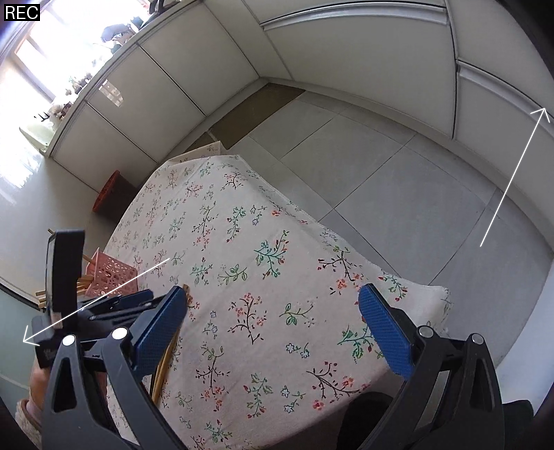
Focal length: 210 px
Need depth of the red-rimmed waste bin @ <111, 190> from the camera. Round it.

81 centimetres

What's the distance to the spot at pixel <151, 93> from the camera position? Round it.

82 centimetres

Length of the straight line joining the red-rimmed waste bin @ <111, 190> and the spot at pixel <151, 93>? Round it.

55 centimetres

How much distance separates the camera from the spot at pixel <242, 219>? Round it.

29 centimetres

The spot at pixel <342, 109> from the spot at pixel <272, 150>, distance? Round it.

32 centimetres

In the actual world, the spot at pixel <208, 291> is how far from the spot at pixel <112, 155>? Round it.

118 centimetres

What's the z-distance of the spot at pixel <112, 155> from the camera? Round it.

91 centimetres

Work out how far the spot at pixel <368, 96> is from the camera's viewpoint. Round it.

52 centimetres

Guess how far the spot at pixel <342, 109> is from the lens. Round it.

69 centimetres

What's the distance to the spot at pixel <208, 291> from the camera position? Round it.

26 centimetres

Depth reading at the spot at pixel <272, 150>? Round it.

76 centimetres

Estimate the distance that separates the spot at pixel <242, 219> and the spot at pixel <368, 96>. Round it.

57 centimetres

